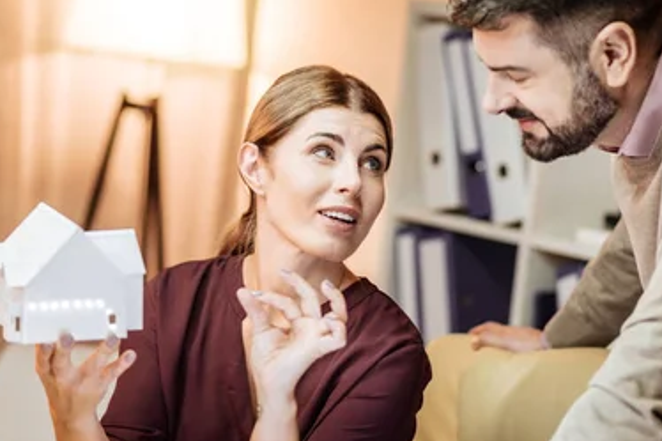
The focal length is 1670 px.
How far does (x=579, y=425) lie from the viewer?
1.57 m

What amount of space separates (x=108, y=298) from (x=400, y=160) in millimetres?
1810

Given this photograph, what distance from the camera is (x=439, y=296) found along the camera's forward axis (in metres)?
3.53

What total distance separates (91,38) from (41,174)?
1.18 ft

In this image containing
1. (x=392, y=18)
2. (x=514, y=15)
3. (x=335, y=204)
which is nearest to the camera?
(x=514, y=15)

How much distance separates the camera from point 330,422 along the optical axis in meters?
2.13

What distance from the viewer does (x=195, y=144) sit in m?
4.39

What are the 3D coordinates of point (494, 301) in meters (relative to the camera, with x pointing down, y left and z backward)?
(0.17, -0.35, -3.53)

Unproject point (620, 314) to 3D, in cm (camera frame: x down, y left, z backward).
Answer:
(14, -42, -244)

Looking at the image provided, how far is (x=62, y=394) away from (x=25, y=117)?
221cm

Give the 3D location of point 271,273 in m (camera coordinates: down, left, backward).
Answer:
(0.07, 0.08, -2.21)

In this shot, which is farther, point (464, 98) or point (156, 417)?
point (464, 98)

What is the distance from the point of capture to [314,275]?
2198mm

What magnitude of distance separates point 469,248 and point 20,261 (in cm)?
184

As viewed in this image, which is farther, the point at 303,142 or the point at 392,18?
the point at 392,18

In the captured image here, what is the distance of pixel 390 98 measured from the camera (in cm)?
411

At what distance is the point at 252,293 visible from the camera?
2013 mm

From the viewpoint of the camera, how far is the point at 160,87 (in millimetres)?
4276

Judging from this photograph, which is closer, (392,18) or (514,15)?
(514,15)

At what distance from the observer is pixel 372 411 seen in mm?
2134

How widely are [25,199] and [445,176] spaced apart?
3.78 feet

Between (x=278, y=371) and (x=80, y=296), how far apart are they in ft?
0.96

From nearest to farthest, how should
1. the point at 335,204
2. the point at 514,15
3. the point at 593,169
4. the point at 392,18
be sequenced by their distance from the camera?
1. the point at 514,15
2. the point at 335,204
3. the point at 593,169
4. the point at 392,18
